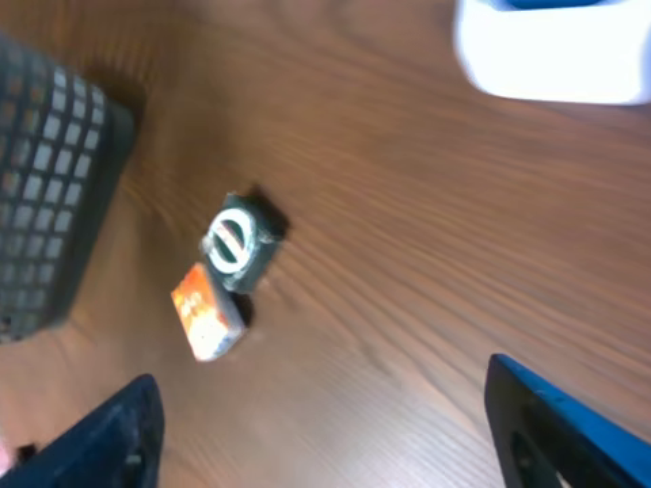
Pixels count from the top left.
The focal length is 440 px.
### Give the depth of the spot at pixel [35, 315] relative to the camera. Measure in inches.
21.5 inches

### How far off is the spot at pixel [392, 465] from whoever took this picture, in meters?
0.298 meters

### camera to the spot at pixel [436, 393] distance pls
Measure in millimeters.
287 millimeters

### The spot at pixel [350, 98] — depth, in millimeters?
355 millimeters

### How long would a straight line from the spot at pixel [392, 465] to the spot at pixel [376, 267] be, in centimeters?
13.5 centimeters

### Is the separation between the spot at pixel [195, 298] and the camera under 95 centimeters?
yes

